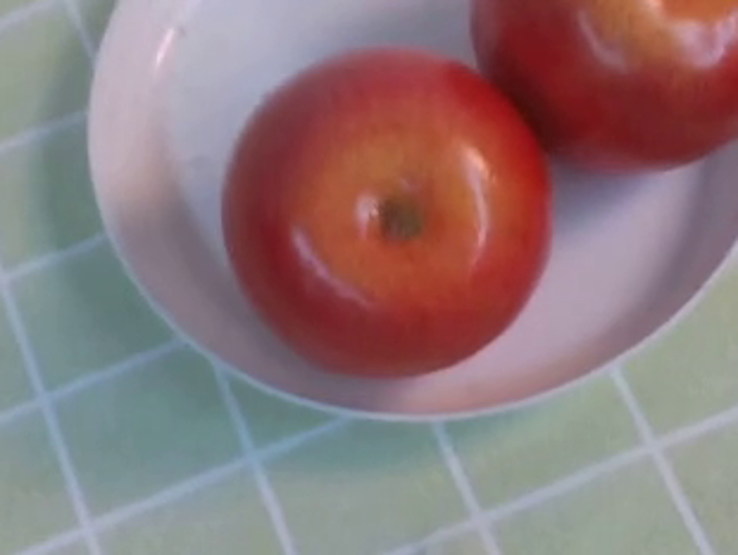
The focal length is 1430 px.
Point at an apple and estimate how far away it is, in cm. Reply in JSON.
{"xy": [384, 179], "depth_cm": 31.3}
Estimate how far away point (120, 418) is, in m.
0.392
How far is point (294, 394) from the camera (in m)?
0.366
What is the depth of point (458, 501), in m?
0.369
